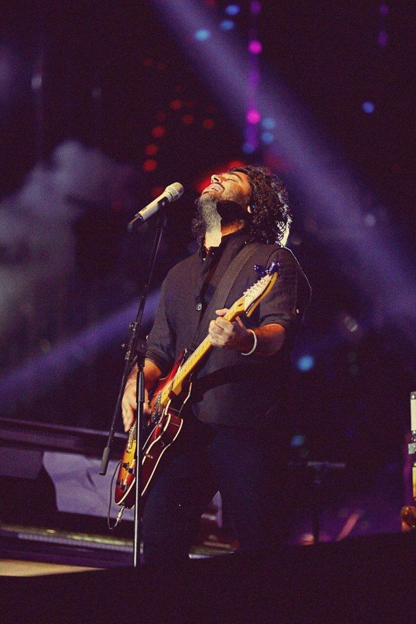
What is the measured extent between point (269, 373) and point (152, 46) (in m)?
8.14

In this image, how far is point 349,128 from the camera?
501 inches

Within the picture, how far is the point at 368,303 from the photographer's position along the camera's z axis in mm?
13281

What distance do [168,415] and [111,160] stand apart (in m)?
8.30

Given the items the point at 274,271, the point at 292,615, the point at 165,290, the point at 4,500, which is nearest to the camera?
the point at 292,615

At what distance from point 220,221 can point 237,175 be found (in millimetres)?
267

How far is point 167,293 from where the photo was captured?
232 inches

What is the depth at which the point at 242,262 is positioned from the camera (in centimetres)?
539

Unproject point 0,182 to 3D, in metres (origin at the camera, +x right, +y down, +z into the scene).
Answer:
(-1.83, -1.14, 12.55)

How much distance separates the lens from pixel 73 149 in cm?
1291

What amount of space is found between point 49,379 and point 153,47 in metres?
3.10

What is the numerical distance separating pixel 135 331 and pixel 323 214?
846 centimetres

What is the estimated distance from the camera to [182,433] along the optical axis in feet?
16.4

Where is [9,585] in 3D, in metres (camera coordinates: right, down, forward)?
(-0.38, 0.52, 2.68)

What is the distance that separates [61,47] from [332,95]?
2449mm

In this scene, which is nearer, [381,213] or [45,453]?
[45,453]

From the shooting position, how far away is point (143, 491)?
512 cm

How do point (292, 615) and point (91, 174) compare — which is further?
point (91, 174)

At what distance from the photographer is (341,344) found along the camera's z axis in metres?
13.2

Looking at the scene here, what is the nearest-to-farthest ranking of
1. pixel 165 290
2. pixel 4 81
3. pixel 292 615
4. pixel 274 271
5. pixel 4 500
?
pixel 292 615, pixel 274 271, pixel 165 290, pixel 4 500, pixel 4 81

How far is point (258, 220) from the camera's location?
5.81 m

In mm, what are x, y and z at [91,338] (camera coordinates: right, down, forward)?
(-1046, 237, 12727)

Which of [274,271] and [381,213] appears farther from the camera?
[381,213]
